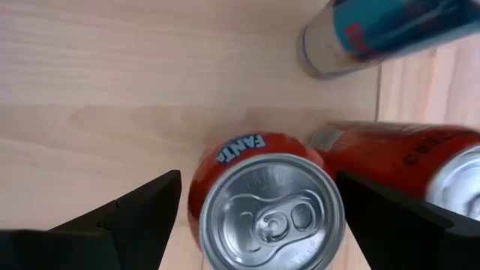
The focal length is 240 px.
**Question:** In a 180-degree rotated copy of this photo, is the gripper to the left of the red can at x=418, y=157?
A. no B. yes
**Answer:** A.

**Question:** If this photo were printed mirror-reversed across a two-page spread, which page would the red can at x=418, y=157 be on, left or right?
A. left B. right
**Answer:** A.

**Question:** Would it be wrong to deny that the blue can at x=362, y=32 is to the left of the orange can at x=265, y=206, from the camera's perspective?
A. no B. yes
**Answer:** A.

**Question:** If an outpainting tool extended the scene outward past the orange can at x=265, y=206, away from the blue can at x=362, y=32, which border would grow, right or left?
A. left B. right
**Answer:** A.

